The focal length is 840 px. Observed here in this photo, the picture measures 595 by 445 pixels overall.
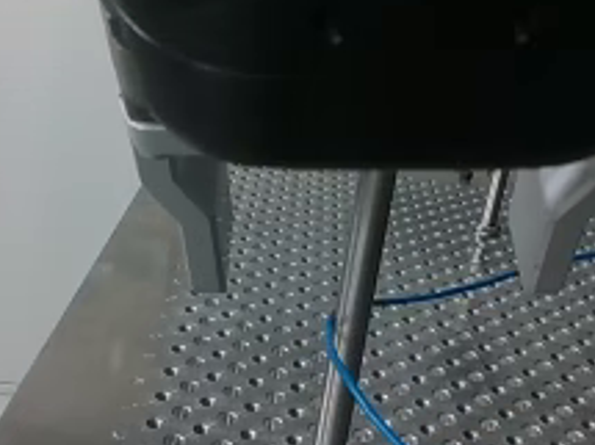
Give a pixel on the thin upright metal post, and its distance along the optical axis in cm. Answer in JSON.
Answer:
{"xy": [347, 344], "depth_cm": 27.9}

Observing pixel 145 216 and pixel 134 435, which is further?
pixel 145 216

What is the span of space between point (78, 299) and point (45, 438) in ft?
0.373

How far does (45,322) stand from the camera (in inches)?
54.42

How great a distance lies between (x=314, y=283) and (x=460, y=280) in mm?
98

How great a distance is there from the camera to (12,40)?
1186 mm

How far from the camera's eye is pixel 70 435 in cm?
34.5

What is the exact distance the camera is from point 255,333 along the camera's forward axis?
436 mm

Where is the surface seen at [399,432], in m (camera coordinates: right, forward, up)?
(0.046, 0.374, -0.094)

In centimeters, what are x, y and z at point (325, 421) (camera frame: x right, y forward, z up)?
(1.0, 29.2, -6.9)

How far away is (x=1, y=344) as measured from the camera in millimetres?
1402

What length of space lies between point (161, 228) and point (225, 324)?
4.84 inches

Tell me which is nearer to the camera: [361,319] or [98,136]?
[361,319]

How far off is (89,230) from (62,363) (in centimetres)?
94.5

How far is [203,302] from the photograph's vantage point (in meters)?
0.457

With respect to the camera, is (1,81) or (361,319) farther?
(1,81)

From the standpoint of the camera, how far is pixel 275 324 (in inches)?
17.56

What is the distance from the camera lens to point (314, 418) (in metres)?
0.376
